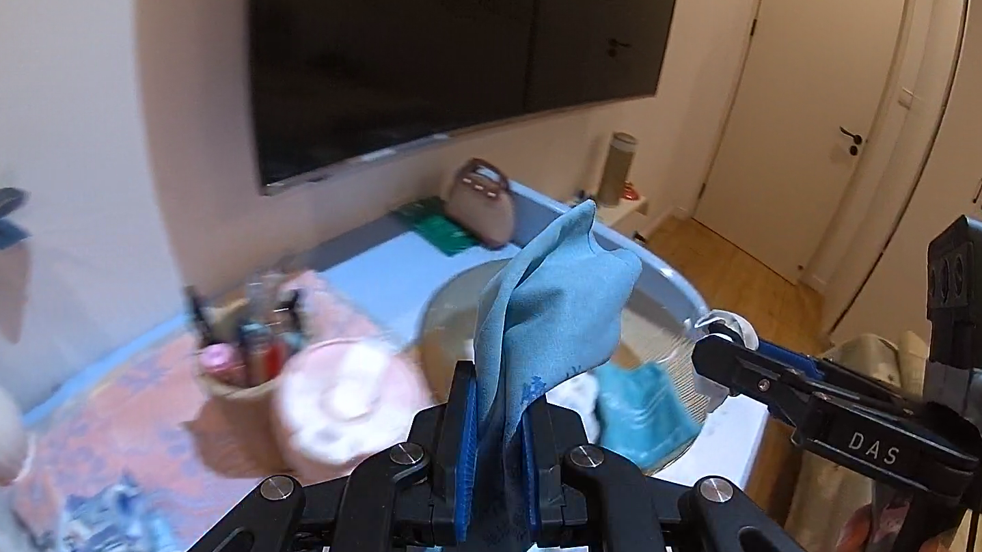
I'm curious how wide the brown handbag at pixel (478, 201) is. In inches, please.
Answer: 4 inches
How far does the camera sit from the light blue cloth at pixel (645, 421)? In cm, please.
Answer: 34 centimeters
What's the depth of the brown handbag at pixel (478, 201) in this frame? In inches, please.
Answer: 23 inches
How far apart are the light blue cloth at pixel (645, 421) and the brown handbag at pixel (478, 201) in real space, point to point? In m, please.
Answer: 0.36 meters
